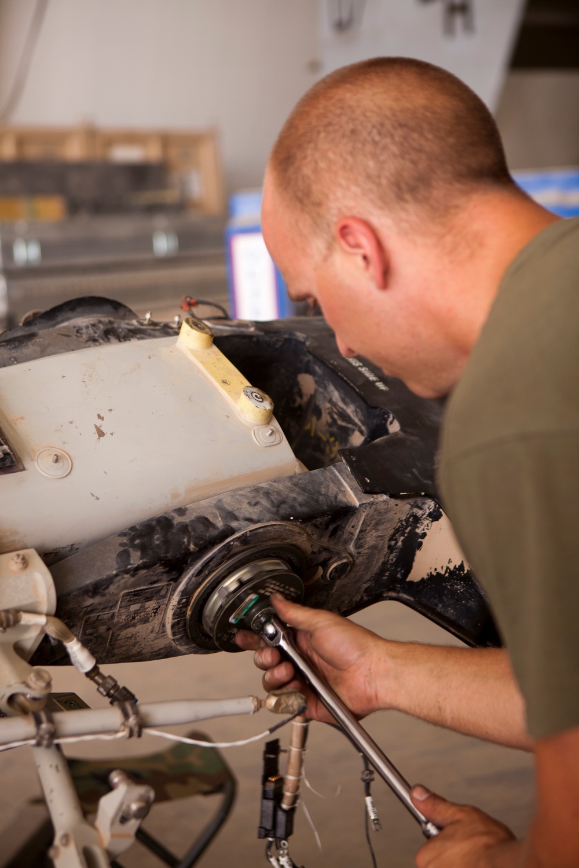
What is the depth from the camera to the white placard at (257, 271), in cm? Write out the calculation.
Opposite edges: (251, 232), (256, 320)
True span parallel to the image plane ≈ 36.0 cm
Span in the image = √((256 - 251)² + (320 - 232)²) = 88 px
Focal length ≈ 750 px
Depth = focal length · true span / span in the image = 750 · 36.0 / 88 = 306.8 cm
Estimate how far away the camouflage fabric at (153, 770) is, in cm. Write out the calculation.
Opposite edges: (75, 787), (228, 765)
True span parallel to the image plane ≈ 29.2 cm
Span in the image = √((228 - 75)² + (787 - 765)²) = 155 px
Depth = focal length · true span / span in the image = 750 · 29.2 / 155 = 141.3 cm
